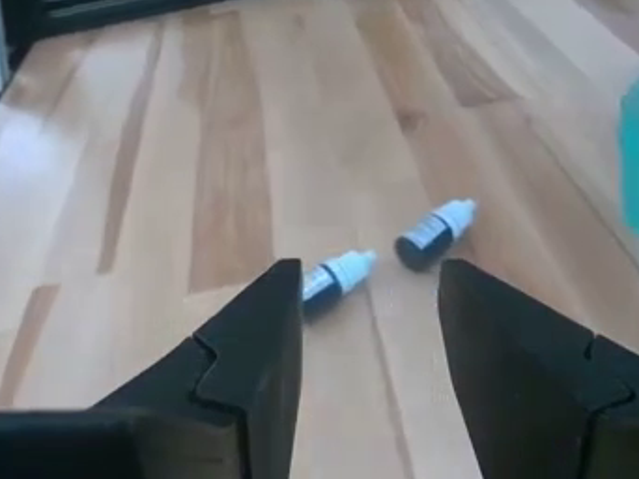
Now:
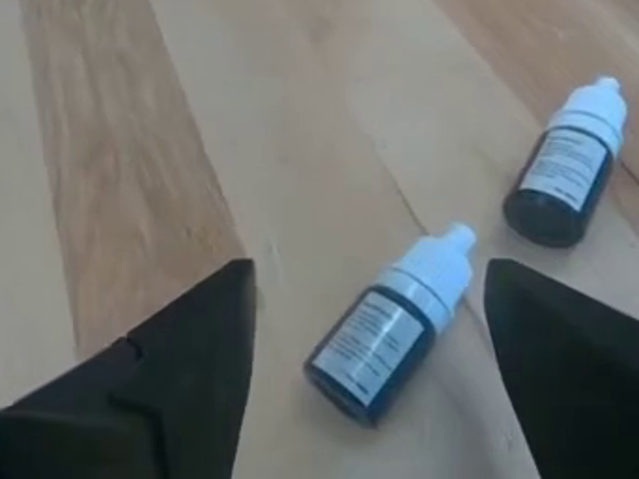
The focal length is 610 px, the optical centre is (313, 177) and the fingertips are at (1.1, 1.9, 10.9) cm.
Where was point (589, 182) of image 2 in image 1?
[431, 238]
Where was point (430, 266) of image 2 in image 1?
[348, 262]
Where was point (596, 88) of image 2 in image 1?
[461, 203]
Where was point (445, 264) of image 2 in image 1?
[355, 263]
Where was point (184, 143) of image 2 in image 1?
[261, 205]
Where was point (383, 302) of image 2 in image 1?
[321, 269]
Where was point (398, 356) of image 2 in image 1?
[317, 290]
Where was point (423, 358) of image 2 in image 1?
[333, 298]
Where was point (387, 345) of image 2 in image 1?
[316, 285]
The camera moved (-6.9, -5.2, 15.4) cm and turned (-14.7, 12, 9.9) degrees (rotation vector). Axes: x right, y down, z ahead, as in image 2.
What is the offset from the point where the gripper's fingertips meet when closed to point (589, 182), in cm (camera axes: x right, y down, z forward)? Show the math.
In image 1: (431, 238)
Lens distortion: small
With the camera's turn undone = (431, 238) rotated by (14.7, -12, -9.9) degrees = (297, 71)
Parallax in x = 297 - 589 = -292 px
Pixels from centre = 297 - 313 = -16 px
Depth = (focal length * move right - pixels from centre * move ahead) / parallax = (610 * (-6.9) - (-16) * 15.4) / (-292) = (-4209 - (-246.4)) / (-292) = -3962.6 / (-292) = 13.6 cm
Right of the camera = (x - centre x) * depth / focal length = (589 - 313) * 13.6 / 610 = 6.2 cm
Down from the camera = (y - centre y) * depth / focal length = (182 - 177) * 13.6 / 610 = 0.1 cm
Offset = (right, down, depth) - fingertips = (6.2, 0.1, 13.6) - (1.1, 1.9, 10.9) = (5.1, -1.8, 2.7) cm
Would the fingertips close on that exact spot? no
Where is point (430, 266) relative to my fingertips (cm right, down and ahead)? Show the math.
In image 1: (348, 262)
Lens distortion: small
With the camera's turn undone = (348, 262) rotated by (14.7, -12, -9.9) degrees = (220, 109)
Parallax in x = 220 - 430 = -210 px
Pixels from centre = 220 - 313 = -93 px
Depth = (focal length * move right - pixels from centre * move ahead) / parallax = (610 * (-6.9) - (-93) * 15.4) / (-210) = (-4209 - (-1432.2)) / (-210) = -2776.8 / (-210) = 13.2 cm
Right of the camera = (x - centre x) * depth / focal length = (430 - 313) * 13.2 / 610 = 2.5 cm
Down from the camera = (y - centre y) * depth / focal length = (266 - 177) * 13.2 / 610 = 1.9 cm
Offset = (right, down, depth) - fingertips = (2.5, 1.9, 13.2) - (1.1, 1.9, 10.9) = (1.4, 0.0, 2.3) cm
Would the fingertips close on that exact spot? no
